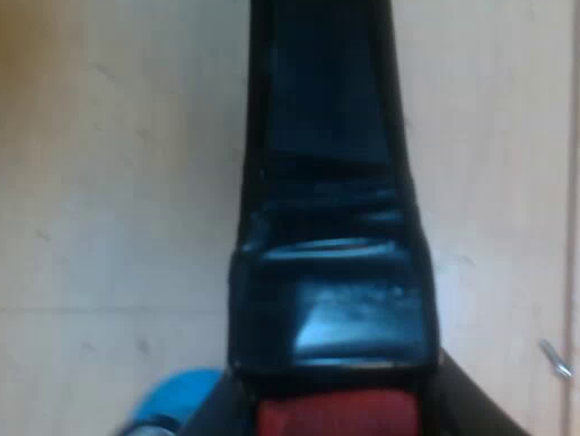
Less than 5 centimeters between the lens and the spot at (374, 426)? No
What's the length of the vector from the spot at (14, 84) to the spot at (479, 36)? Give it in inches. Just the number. 7.1
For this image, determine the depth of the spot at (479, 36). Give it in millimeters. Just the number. 264
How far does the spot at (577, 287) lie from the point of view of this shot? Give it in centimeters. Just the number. 23.8
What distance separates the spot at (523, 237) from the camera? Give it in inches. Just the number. 9.6
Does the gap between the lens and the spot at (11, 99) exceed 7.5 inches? Yes
